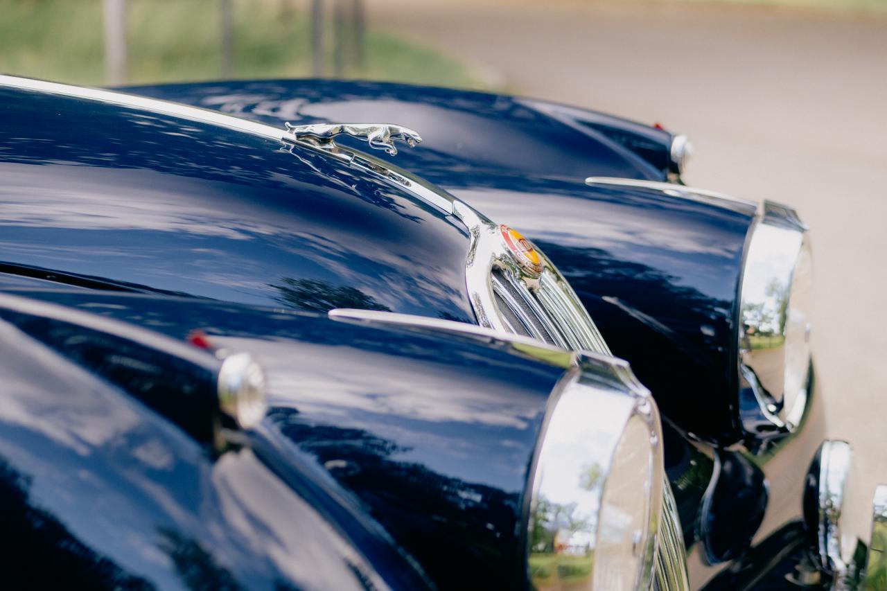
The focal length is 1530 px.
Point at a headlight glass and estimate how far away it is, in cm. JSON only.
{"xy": [775, 323], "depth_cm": 146.9}
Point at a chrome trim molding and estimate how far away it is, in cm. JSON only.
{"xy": [458, 329], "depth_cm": 112.9}
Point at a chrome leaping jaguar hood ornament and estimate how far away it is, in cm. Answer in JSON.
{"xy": [357, 131], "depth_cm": 139.0}
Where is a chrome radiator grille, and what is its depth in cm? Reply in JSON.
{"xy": [522, 288], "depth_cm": 133.9}
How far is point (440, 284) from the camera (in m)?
1.315
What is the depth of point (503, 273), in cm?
134.9
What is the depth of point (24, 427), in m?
0.997
